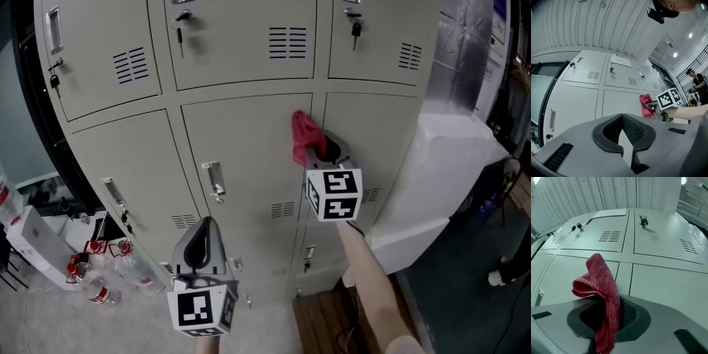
The camera is separated from the cloth seen at (600, 283) by 78 mm.
The estimated depth of the point at (661, 260) from the camera is 149 mm.
In this image, the depth of the point at (657, 243) is roughly 178 mm.
Relative to the camera, the point at (615, 216) sits at a depth of 300 mm.
Along the camera's viewing axis, the point at (561, 263) is 163 mm out.
